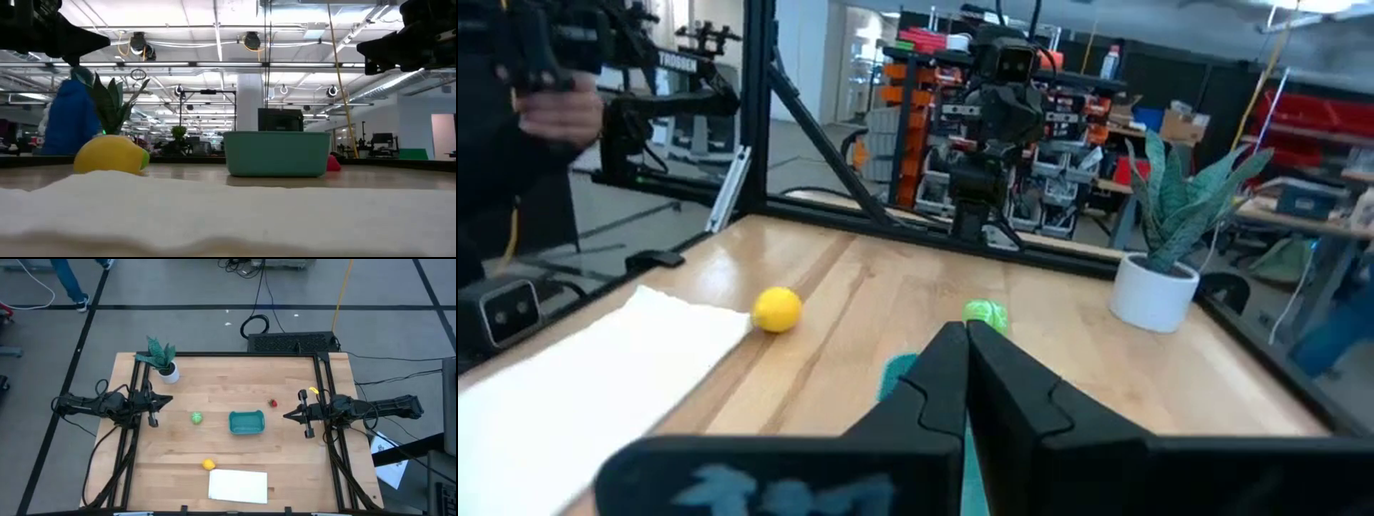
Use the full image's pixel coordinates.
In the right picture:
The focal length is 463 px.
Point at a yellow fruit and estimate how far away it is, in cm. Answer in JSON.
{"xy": [775, 311], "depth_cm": 40.1}
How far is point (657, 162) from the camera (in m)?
0.754
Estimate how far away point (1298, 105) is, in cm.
323.4
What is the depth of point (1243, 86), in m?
3.262
